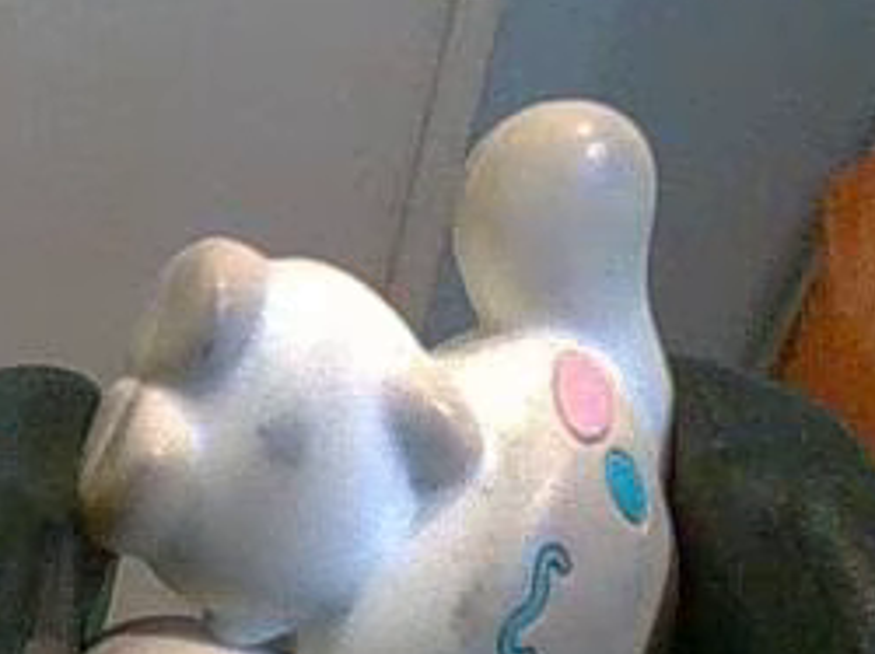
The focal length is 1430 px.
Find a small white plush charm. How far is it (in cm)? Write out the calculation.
Pixel: (418, 540)
Edges: (82, 480), (659, 480)
Size in the image = 659 - 82 = 577 px
Real size: about 3.4 cm
Distance from the camera = focal length * real size / size in the image = 1430 * 3.4 / 577 = 8.4 cm
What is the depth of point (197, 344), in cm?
8.1
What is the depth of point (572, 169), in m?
0.09
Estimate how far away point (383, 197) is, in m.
0.97
